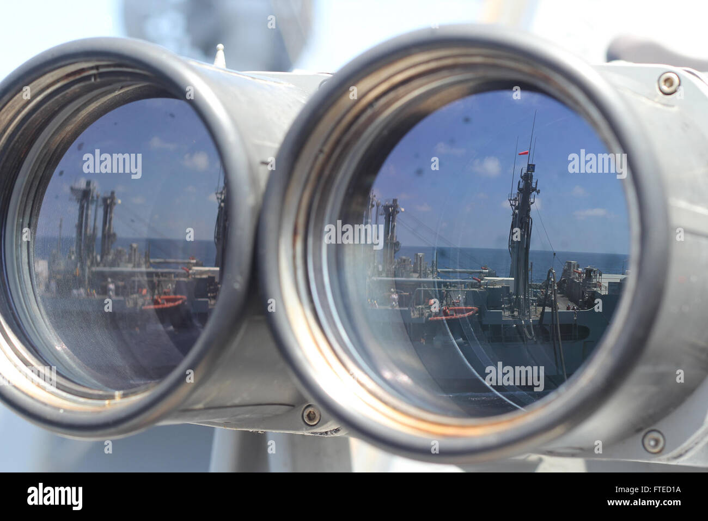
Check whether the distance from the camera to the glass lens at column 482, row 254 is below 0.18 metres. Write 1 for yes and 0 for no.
0
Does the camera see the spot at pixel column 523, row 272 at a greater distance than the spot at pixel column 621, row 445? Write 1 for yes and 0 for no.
1
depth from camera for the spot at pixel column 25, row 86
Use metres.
0.362 metres
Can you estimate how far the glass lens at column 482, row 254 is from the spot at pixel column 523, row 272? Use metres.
0.019 metres
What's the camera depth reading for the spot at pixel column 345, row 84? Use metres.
0.327 metres
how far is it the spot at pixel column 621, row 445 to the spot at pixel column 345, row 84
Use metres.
0.135 metres
